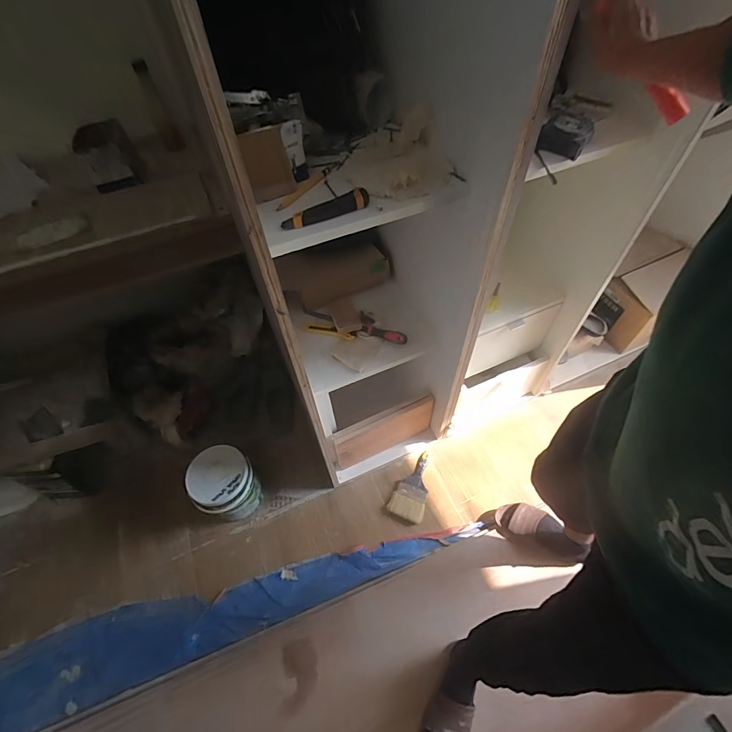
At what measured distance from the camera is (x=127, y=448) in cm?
122.1

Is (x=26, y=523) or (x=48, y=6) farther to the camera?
(x=26, y=523)

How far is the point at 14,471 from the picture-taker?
41.87 inches

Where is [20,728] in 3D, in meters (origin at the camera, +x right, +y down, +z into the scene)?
(-0.841, 0.883, 0.938)

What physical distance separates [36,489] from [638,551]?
1530 millimetres

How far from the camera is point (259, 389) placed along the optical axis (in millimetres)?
1490

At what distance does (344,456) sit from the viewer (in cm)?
120.4

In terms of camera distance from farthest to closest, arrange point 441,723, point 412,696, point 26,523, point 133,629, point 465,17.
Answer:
point 26,523
point 133,629
point 412,696
point 441,723
point 465,17

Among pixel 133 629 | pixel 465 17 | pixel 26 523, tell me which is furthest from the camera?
pixel 26 523

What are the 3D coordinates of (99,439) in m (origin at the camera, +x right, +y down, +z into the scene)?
(-0.798, 0.220, 1.150)

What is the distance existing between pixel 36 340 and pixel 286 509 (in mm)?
937

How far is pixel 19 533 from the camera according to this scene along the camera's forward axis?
117.2 cm

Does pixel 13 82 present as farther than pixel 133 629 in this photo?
No

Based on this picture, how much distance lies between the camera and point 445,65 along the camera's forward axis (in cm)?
81.6

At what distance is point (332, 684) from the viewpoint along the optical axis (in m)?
0.932

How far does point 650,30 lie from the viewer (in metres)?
0.530

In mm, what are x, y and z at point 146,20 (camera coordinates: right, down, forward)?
(-373, -587, 654)

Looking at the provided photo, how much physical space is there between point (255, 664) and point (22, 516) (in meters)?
0.861

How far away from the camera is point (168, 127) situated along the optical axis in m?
1.000

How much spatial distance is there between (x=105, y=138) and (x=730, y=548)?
116.0 cm

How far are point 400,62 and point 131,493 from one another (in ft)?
4.769

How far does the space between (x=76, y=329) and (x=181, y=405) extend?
16.98 inches
